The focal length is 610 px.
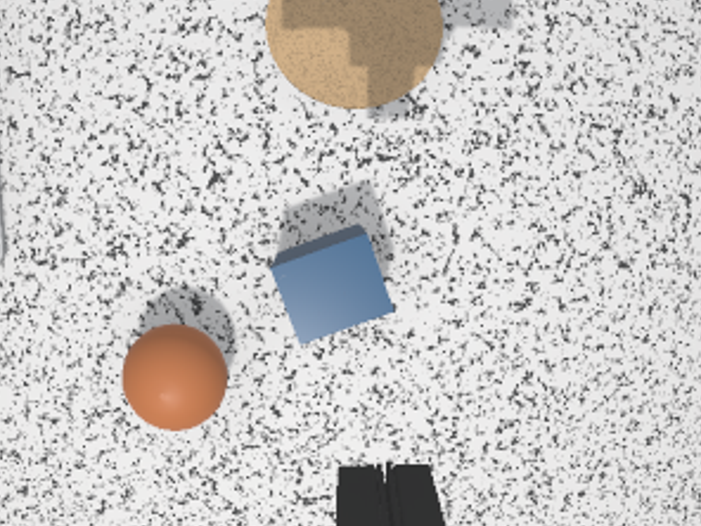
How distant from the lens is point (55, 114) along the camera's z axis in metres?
0.311

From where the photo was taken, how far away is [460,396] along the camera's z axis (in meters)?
0.349

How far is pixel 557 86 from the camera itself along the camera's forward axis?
1.066ft

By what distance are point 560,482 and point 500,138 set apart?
218mm

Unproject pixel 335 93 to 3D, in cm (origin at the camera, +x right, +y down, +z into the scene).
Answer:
(-0.8, -8.9, 31.5)

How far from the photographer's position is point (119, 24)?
0.306m

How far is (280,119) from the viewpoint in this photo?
320 mm

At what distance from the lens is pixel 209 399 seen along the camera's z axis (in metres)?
0.293

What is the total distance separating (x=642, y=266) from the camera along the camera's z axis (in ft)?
1.128

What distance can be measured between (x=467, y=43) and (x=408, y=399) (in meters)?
0.204

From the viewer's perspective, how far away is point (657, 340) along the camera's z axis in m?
0.352

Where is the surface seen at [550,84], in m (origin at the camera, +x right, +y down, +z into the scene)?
(0.112, -0.102, 0.325)
